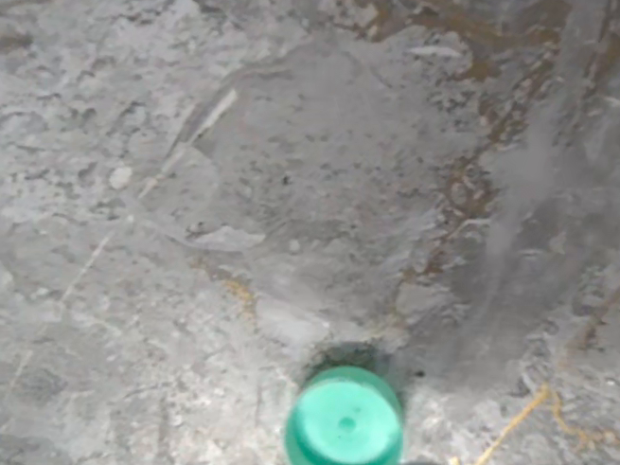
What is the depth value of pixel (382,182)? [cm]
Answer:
Approximately 13.7 centimetres.
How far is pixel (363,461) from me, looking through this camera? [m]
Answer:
Around 0.143 metres.
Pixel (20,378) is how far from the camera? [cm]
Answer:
Depth: 16.0 centimetres.
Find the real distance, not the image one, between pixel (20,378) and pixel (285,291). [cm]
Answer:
Close to 6.4 centimetres.
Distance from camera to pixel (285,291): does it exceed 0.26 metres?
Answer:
no
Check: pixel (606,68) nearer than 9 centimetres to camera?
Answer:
no
